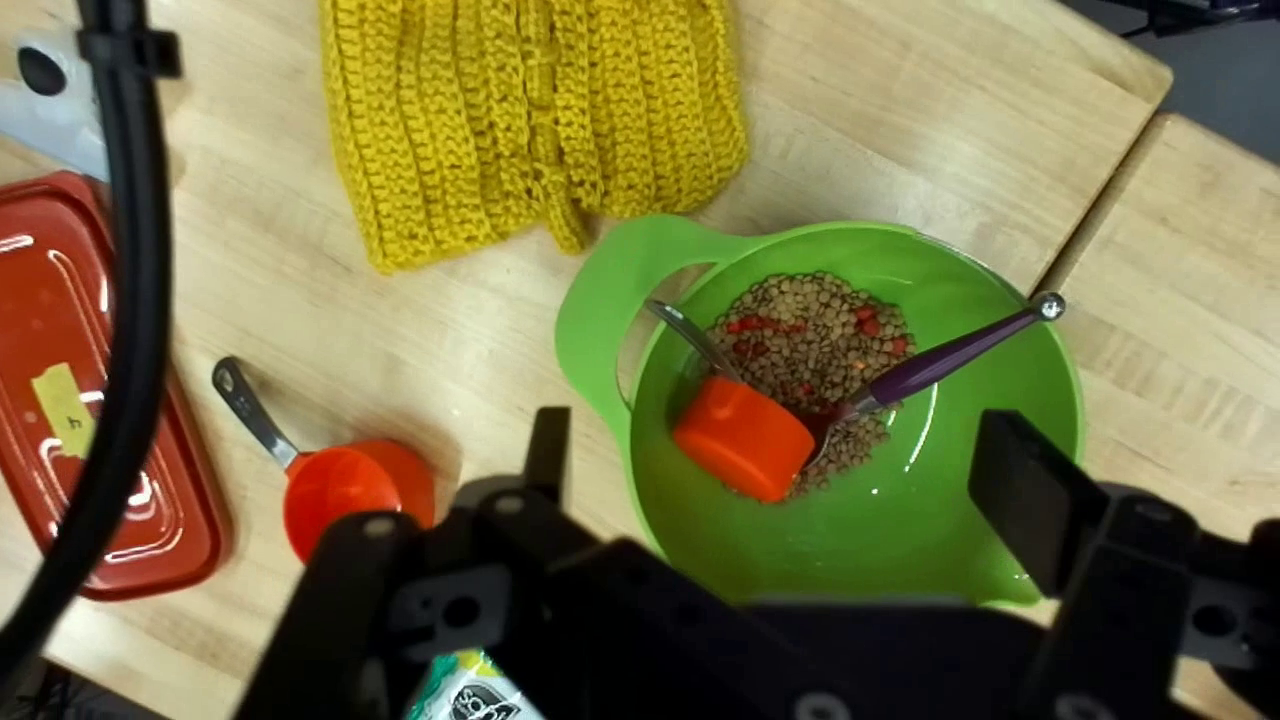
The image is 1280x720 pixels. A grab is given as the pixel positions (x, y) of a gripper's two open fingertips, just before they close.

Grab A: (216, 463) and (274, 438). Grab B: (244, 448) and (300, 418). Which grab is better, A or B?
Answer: B

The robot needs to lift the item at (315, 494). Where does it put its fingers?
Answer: [[303, 416], [379, 528]]

